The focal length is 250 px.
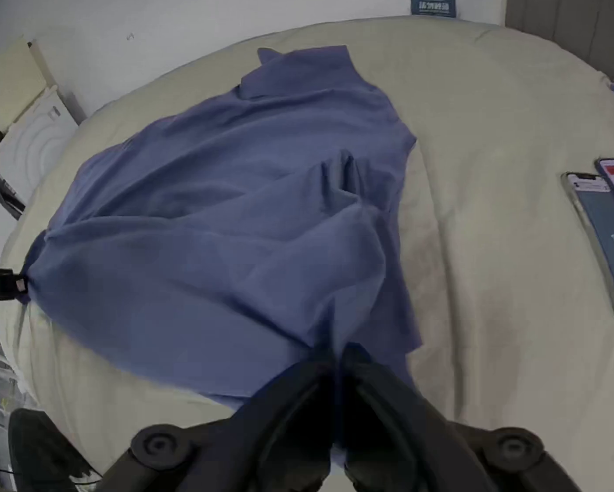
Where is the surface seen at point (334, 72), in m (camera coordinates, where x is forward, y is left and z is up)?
(0.256, -0.027, 0.211)

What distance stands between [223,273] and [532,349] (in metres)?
0.21

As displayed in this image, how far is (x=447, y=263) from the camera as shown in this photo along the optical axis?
0.14 meters

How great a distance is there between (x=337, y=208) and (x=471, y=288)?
0.11m

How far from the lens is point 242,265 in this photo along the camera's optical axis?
0.18 meters

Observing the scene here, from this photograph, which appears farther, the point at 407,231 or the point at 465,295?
the point at 407,231

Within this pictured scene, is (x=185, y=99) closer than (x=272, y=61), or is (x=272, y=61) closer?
(x=272, y=61)

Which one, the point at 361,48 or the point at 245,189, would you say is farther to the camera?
the point at 361,48

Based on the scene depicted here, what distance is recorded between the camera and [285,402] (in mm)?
66

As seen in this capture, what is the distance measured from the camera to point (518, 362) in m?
0.10

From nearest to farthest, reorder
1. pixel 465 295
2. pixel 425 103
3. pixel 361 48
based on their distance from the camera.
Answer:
pixel 465 295
pixel 425 103
pixel 361 48

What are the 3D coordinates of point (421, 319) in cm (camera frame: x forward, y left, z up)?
(12.8, -6.4, -4.2)

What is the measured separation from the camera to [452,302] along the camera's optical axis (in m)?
0.13

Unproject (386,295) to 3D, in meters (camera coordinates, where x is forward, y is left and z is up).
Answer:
(0.138, -0.046, -0.029)

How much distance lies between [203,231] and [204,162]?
0.291ft

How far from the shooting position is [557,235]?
120mm

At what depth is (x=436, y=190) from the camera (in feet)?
0.54

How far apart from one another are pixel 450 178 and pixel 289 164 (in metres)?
0.14

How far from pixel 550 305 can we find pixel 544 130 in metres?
0.20

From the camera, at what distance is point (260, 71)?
0.25 metres

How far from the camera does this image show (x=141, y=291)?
0.19 metres

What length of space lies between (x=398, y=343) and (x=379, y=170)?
0.13 m

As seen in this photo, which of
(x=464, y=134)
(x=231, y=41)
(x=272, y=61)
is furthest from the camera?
(x=231, y=41)
